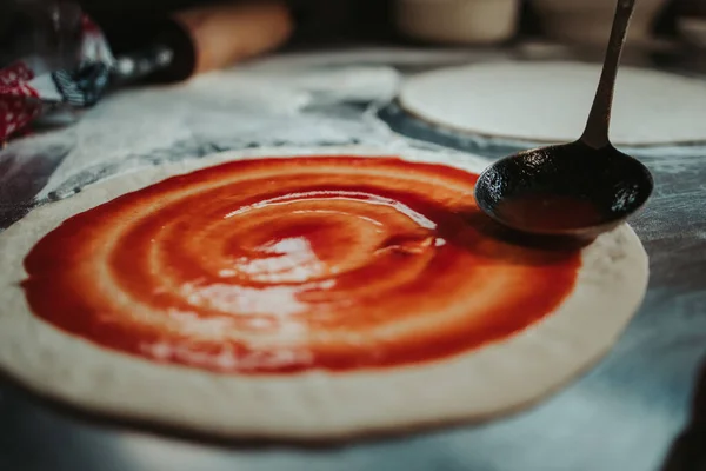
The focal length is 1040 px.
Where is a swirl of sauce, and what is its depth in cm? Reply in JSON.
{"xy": [295, 270], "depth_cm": 49.1}
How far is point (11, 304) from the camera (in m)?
0.471
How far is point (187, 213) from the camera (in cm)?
55.2
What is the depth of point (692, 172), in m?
0.631
